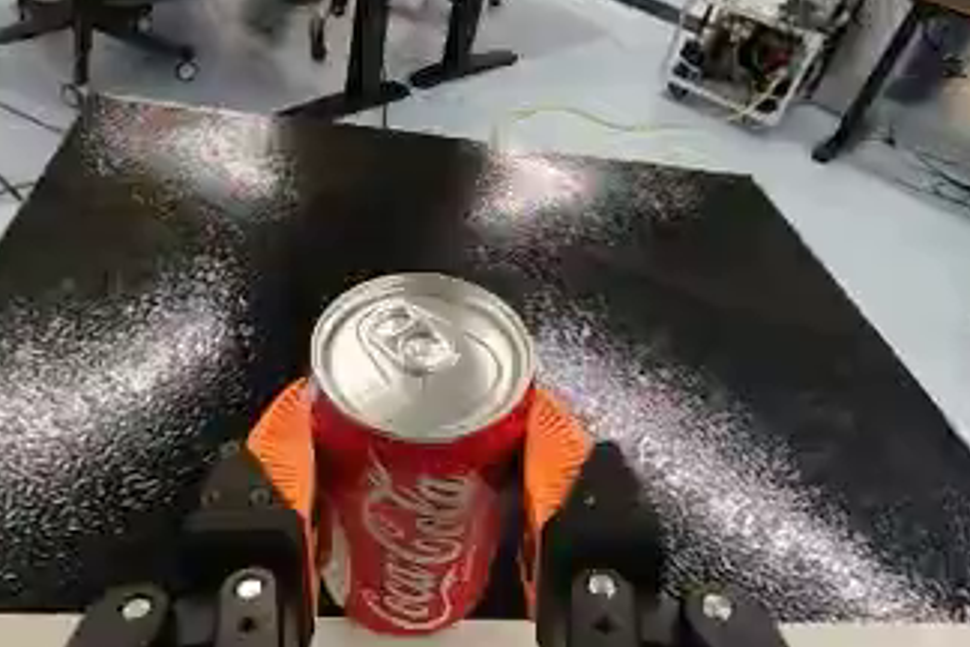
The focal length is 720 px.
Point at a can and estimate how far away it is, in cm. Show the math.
Position in the image: (423, 357)
Edges: (315, 453), (513, 453)
Size in pixels = 513 - 315 = 198 px
Real size ~ 3.8 cm
Depth = focal length * real size / size in pixels = 720 * 3.8 / 198 = 13.8 cm
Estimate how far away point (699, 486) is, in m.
0.29
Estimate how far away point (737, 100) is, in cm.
269.8
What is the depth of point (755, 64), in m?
2.69
